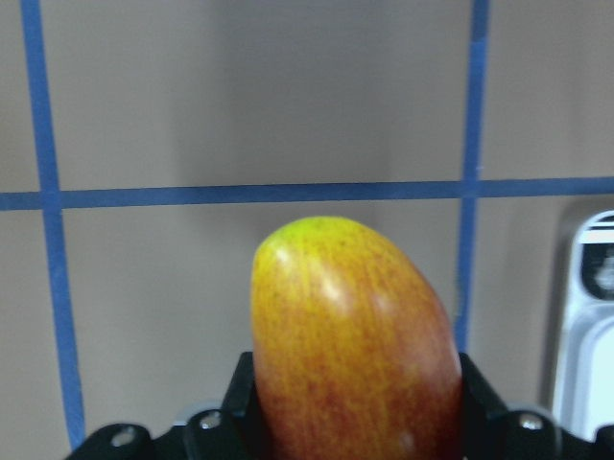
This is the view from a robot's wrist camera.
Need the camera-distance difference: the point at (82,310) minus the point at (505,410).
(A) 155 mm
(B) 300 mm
A
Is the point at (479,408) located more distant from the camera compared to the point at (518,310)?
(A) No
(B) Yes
A
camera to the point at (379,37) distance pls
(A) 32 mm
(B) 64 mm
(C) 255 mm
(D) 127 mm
C
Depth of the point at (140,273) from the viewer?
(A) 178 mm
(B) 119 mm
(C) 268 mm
C
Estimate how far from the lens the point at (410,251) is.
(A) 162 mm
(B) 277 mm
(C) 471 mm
B
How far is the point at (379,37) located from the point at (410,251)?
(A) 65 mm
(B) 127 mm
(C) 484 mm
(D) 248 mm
B
